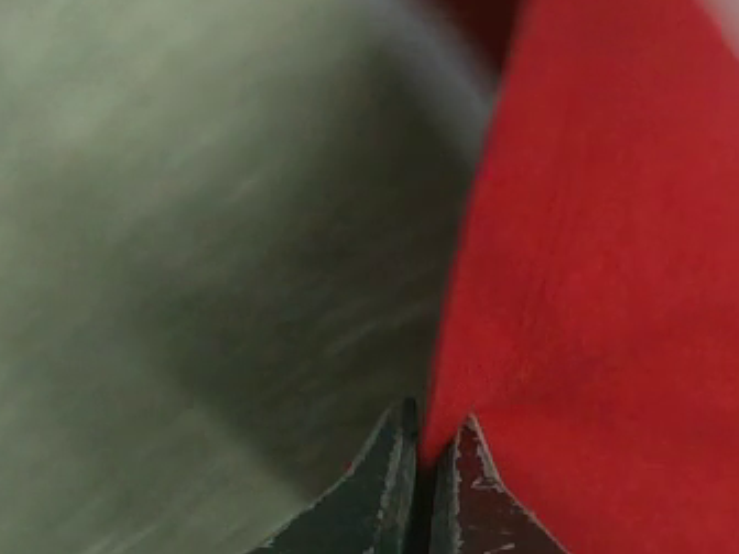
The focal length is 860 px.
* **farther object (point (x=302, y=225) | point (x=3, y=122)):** point (x=302, y=225)
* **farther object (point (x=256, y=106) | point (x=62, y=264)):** point (x=256, y=106)
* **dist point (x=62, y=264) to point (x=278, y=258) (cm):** 11
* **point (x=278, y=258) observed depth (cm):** 44
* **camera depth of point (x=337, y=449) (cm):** 46
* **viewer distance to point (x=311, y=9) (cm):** 47
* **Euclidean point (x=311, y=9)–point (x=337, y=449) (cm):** 23
